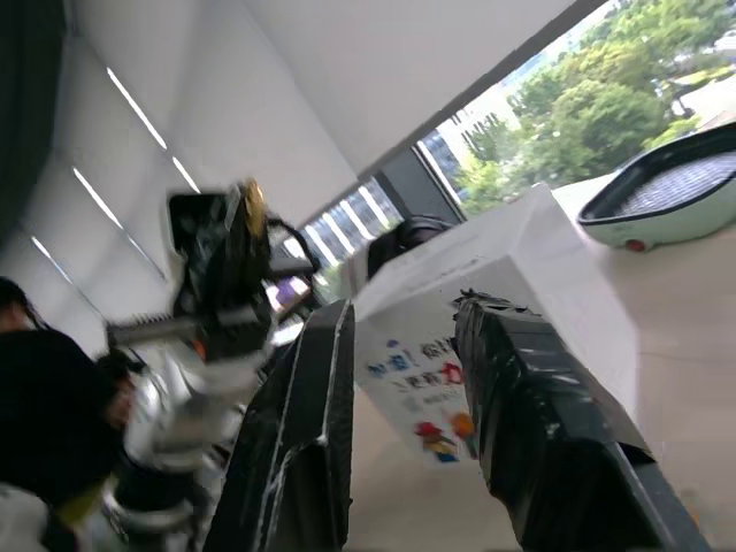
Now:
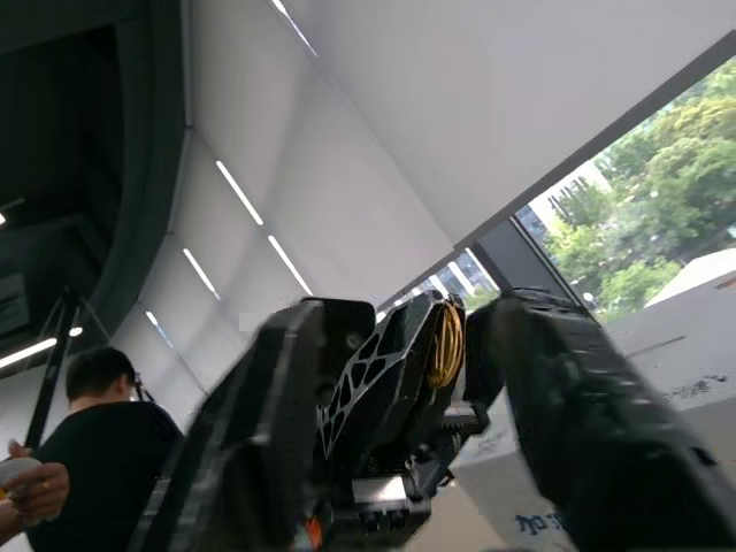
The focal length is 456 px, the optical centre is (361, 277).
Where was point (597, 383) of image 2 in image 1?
on the gripper
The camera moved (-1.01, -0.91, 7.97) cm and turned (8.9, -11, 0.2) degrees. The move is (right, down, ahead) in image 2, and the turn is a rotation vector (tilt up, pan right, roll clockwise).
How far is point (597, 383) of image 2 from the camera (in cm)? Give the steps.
Match in image 1: it moves with the camera, so can't triangulate
Depth by eye ≈ 6.2 cm
